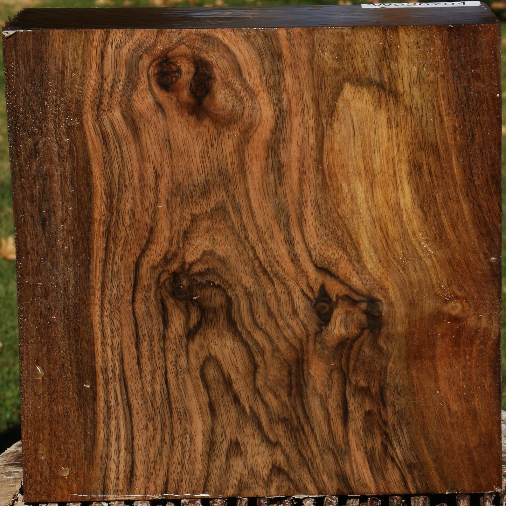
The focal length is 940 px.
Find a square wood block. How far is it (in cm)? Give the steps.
Position in the image: (258, 252)
Opposite edges: (130, 11), (386, 493)
Apparent span = √((386 − 130)² + (493 − 11)²) = 546 px
Actual span ≈ 17.0 cm
Depth = focal length × actual span ÷ apparent span = 940 × 17.0 ÷ 546 = 29.3 cm
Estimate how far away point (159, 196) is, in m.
0.287
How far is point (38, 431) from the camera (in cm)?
30.4
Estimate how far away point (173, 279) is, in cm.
29.5
